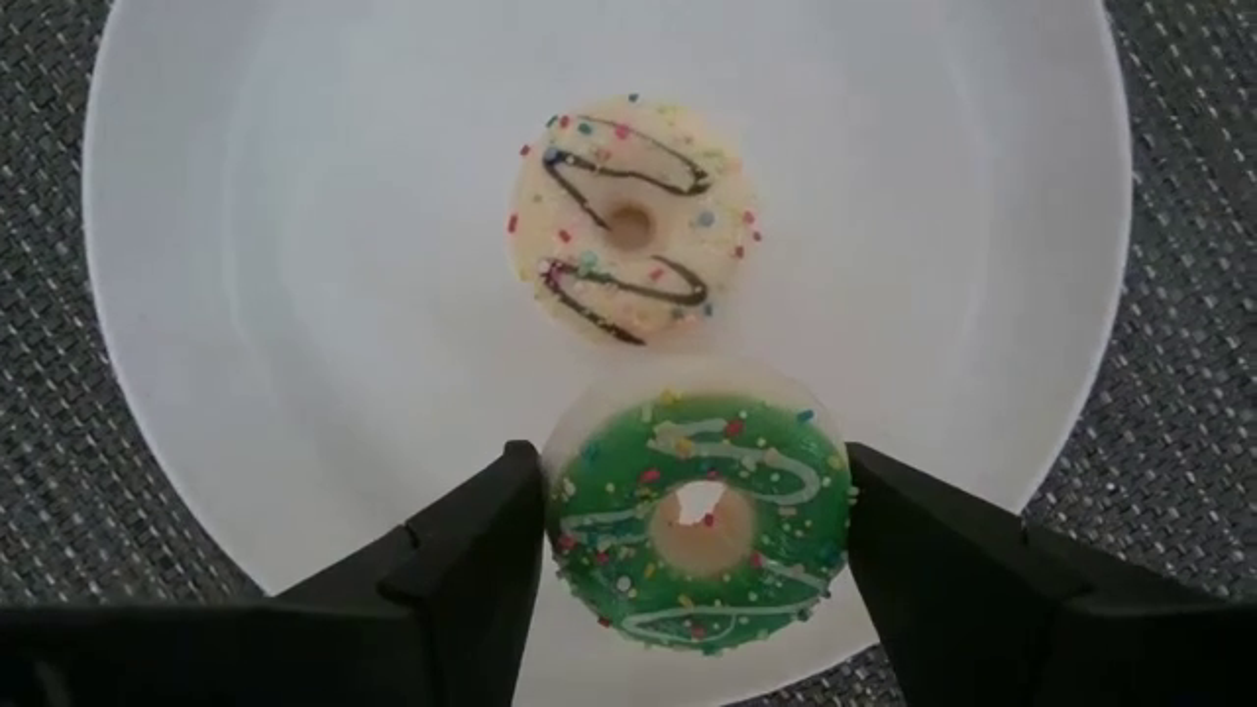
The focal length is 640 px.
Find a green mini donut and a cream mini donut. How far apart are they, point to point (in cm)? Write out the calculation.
Green mini donut: at (700, 580), depth ≈ 9.4 cm
Cream mini donut: at (631, 224), depth ≈ 11.8 cm
Gap in the image plane ≈ 5.8 cm
Depth gap = 11.8 - 9.4 = 2.4 cm
Straight-line distance = √(gap in the image plane² + depth gap²) = √(5.8² + 2.4²) = 6.3 cm
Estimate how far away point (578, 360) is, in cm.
13.6
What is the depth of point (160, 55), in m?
0.123
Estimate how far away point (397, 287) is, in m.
0.138
